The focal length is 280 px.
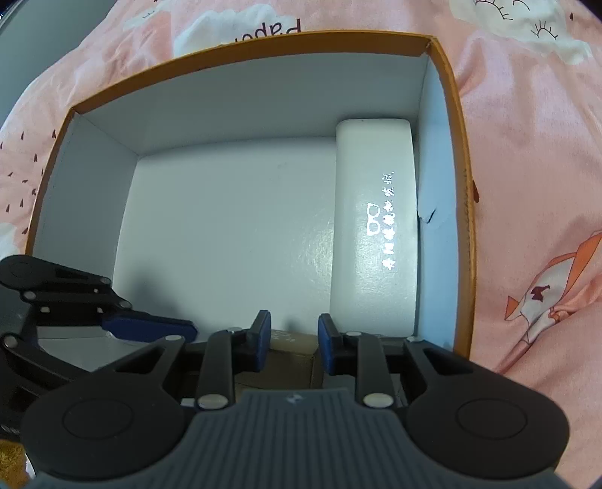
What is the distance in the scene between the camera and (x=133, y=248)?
0.862 feet

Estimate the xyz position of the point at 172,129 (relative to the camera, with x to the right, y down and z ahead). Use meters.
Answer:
(-0.118, -0.116, 0.229)

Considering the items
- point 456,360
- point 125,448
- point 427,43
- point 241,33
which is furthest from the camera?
point 241,33

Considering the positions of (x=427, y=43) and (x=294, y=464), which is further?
(x=427, y=43)

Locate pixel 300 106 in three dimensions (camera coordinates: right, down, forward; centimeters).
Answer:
(0.2, -11.0, 19.2)

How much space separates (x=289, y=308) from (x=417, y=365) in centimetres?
16.0

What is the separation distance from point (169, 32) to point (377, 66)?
30.7 centimetres

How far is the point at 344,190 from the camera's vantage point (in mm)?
193

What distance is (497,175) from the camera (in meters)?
0.155

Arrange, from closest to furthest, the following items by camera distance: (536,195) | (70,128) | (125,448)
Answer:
(125,448) → (536,195) → (70,128)

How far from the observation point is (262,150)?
0.246 meters

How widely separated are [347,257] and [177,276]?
0.160 metres

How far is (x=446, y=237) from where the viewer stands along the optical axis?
11.9 cm

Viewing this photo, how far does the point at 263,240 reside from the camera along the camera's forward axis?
234 mm

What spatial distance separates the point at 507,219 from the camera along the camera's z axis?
5.94 inches

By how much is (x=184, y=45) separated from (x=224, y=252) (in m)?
0.244

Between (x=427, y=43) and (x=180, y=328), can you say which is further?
(x=180, y=328)

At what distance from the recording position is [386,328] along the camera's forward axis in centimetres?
17.3

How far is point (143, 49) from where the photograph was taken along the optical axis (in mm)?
266

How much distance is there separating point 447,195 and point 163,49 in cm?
36.0

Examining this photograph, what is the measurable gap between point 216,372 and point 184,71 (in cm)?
18.7

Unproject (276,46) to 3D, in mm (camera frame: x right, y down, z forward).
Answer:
(-12, -121, 134)

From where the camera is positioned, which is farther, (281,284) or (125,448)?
(281,284)
